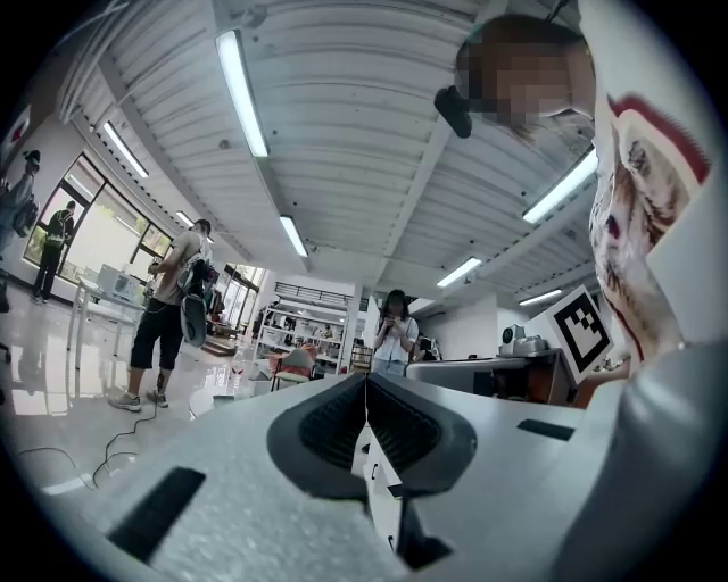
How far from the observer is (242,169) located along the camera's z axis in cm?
182.6

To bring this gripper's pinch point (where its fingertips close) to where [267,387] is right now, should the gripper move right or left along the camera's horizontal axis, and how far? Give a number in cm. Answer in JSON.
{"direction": "left", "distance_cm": 46.8}

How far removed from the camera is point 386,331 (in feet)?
5.428

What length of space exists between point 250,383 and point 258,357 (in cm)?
372.2

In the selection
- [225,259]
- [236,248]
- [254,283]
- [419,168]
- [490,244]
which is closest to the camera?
[419,168]

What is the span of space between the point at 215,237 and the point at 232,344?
2.978 meters

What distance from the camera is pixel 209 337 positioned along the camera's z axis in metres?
3.943

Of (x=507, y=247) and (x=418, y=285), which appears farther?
(x=418, y=285)

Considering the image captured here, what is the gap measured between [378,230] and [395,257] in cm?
78.6

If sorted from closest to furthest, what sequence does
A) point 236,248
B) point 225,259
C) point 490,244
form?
1. point 490,244
2. point 236,248
3. point 225,259

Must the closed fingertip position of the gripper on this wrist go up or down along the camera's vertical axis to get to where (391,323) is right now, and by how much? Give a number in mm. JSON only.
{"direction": "down", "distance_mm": 271}

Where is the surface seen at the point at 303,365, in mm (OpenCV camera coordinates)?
(-885, 1115, 2330)

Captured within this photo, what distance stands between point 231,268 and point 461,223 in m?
6.720

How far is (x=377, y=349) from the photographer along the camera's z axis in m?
1.657

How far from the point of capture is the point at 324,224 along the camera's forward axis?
2.885 metres

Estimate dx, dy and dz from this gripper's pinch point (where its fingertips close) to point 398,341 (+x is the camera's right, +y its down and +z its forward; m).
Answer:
(0.331, 0.445, 1.483)

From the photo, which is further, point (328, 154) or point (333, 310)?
point (333, 310)

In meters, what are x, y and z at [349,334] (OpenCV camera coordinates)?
(-0.330, 1.092, 4.073)

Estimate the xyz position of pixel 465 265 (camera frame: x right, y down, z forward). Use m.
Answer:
(1.664, -0.398, 2.540)

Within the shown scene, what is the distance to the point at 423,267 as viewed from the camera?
12.341 feet

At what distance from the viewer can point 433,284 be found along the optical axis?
177.88 inches

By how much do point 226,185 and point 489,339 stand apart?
6.565 meters

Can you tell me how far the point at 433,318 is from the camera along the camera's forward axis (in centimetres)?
624.5

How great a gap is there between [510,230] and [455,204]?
42.84 inches

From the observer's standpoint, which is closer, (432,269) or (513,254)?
(513,254)

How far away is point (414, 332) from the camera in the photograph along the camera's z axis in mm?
1634

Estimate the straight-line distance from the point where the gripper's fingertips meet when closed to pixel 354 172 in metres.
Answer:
2.275
